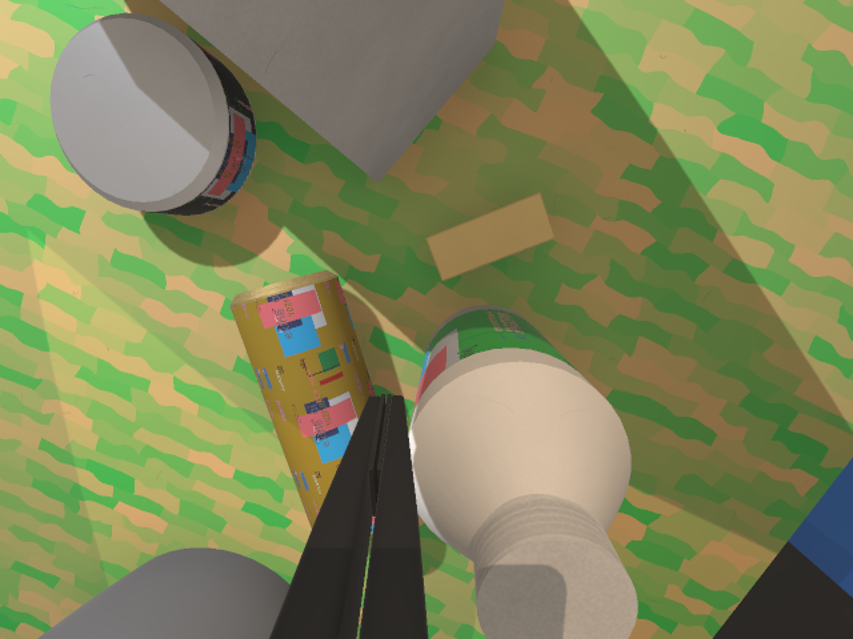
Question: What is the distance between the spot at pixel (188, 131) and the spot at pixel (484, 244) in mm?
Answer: 146 mm

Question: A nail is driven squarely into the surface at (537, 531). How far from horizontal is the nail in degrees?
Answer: 0 deg

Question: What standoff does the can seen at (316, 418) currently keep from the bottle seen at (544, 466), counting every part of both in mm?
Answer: 26 mm

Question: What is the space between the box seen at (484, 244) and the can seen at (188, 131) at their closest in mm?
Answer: 100 mm

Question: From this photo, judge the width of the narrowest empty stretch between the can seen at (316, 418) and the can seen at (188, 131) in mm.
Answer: 49 mm

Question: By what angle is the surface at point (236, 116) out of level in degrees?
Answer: 90 deg

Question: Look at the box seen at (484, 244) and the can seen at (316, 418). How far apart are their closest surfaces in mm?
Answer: 49 mm

